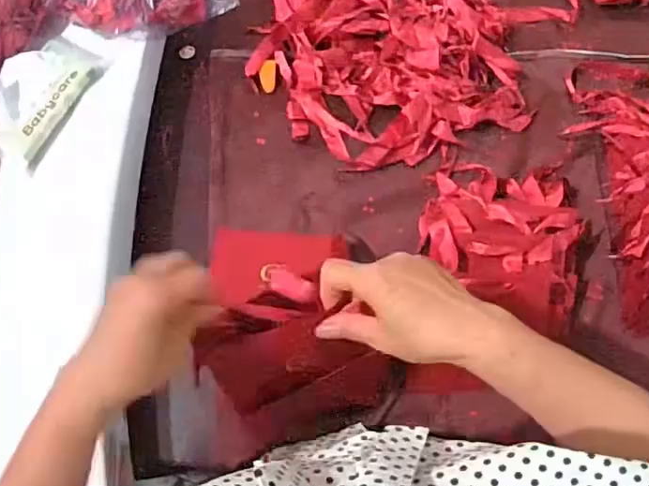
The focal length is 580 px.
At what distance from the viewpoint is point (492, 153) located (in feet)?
2.141

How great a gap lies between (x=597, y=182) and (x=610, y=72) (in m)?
0.178

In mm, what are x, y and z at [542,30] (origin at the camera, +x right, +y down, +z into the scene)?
(296, -295, 715)

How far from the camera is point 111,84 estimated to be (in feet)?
2.010

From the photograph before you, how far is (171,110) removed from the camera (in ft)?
2.196

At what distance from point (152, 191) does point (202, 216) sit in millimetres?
68

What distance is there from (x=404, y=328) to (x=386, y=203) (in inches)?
11.77

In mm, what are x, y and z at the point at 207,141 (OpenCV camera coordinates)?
(-139, -112, 657)

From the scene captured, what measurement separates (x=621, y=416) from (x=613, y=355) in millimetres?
272

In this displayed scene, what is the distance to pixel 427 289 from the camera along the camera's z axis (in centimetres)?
36.6

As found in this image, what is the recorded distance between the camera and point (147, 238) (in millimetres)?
630

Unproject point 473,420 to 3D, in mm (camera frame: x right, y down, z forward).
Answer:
(140, 183, 549)

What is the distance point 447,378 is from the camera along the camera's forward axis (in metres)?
0.581

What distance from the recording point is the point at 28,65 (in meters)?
0.601

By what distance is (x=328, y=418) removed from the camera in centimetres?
53.5

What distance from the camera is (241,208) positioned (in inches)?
25.01
